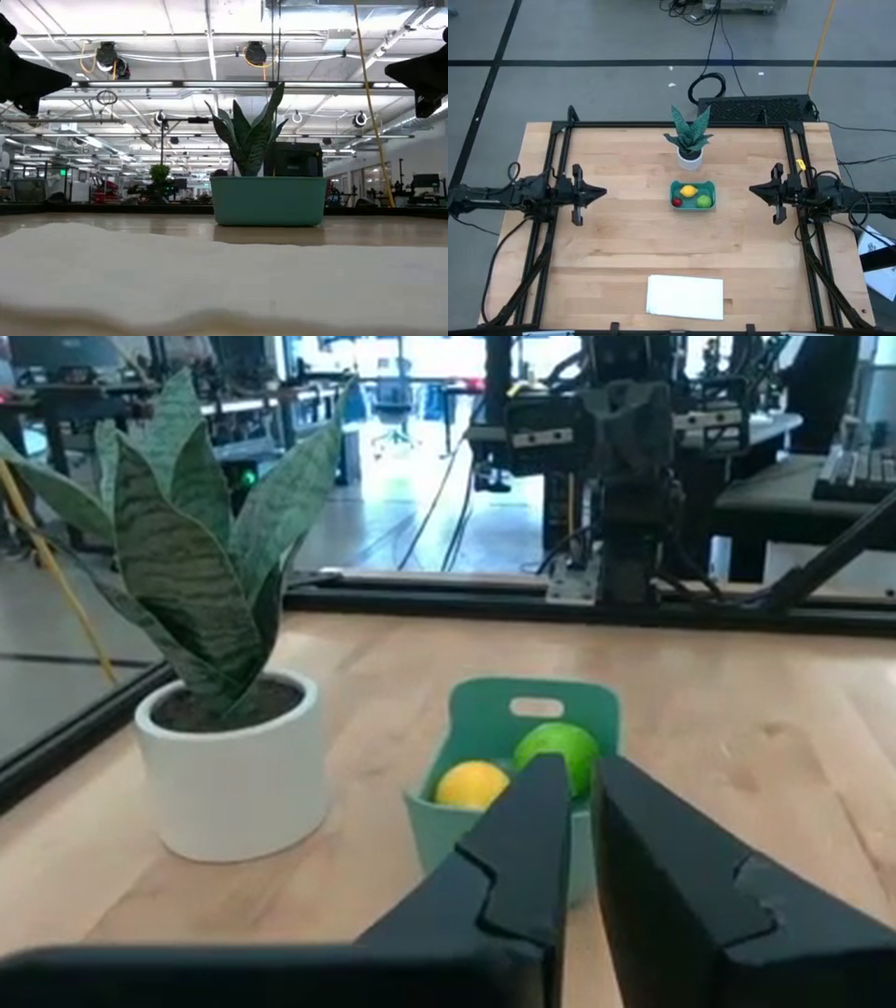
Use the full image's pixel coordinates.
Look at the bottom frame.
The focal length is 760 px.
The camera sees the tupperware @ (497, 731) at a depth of 17.8 inches.
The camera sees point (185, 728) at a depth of 16.3 inches.
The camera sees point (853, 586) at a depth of 31.2 inches.
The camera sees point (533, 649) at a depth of 27.1 inches.
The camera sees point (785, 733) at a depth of 20.5 inches.
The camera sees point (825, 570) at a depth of 27.4 inches.
